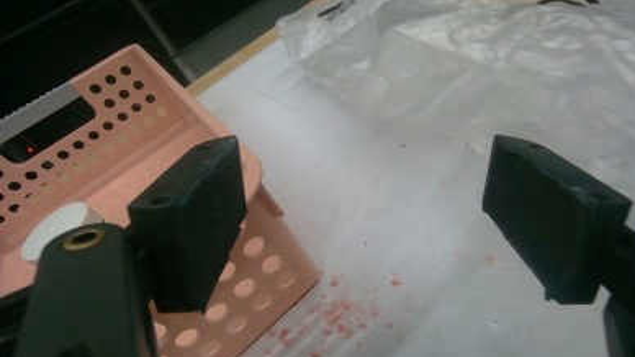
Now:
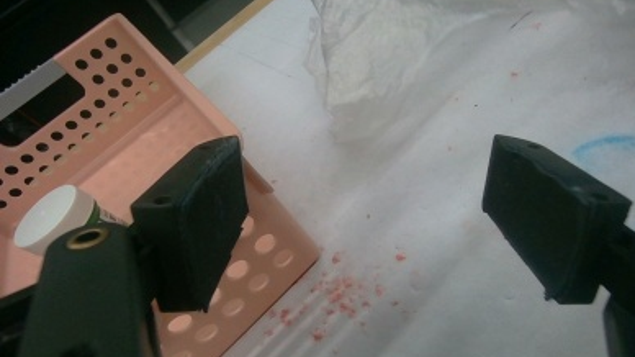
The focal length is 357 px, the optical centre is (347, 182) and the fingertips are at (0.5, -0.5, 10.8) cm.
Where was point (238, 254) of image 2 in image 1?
[246, 272]
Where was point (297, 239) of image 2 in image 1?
[299, 262]
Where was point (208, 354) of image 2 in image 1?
out of view
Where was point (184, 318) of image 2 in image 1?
[190, 333]
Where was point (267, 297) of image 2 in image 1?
[268, 316]
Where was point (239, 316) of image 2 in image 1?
[241, 334]
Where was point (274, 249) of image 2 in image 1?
[278, 270]
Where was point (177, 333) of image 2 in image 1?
[182, 347]
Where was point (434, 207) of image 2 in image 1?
[428, 236]
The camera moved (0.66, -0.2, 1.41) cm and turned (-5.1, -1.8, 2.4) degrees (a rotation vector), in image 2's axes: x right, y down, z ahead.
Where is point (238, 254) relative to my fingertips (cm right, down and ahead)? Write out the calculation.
Match in image 1: (246, 272)
Lens distortion: small
With the camera's turn undone = (246, 272) rotated by (5.1, 1.8, -2.4) degrees = (263, 242)
Parallax in x = 263 − 238 = 25 px
Pixels from centre = 263 − 347 = -84 px
Depth = (focal length × move right − pixels from centre × move ahead) ÷ parallax = (357 × 0.66 − (-84) × 1.41) ÷ 25 = (235.62 − (-118.44)) ÷ 25 = 354.06 ÷ 25 = 14.2 cm
Right of the camera = (x − centre x) × depth ÷ focal length = (238 − 347) × 14.2 ÷ 357 = -4.3 cm
Down from the camera = (y − centre y) × depth ÷ focal length = (254 − 182) × 14.2 ÷ 357 = 2.9 cm
Offset = (right, down, depth) − fingertips = (-4.3, 2.9, 14.2) − (0.5, -0.5, 10.8) = (-4.8, 3.4, 3.4) cm
Is that point where the fingertips would close? no
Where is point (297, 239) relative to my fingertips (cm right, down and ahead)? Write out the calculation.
Match in image 1: (299, 262)
Lens distortion: small
With the camera's turn undone = (299, 262) rotated by (5.1, 1.8, -2.4) degrees = (314, 231)
Parallax in x = 314 − 297 = 17 px
Pixels from centre = 314 − 347 = -33 px
Depth = (focal length × move right − pixels from centre × move ahead) ÷ parallax = (357 × 0.66 − (-33) × 1.41) ÷ 17 = (235.62 − (-46.53)) ÷ 17 = 282.15 ÷ 17 = 16.6 cm
Right of the camera = (x − centre x) × depth ÷ focal length = (297 − 347) × 16.6 ÷ 357 = -2.3 cm
Down from the camera = (y − centre y) × depth ÷ focal length = (239 − 182) × 16.6 ÷ 357 = 2.7 cm
Offset = (right, down, depth) − fingertips = (-2.3, 2.7, 16.6) − (0.5, -0.5, 10.8) = (-2.8, 3.2, 5.8) cm
Is that point where the fingertips would close? no
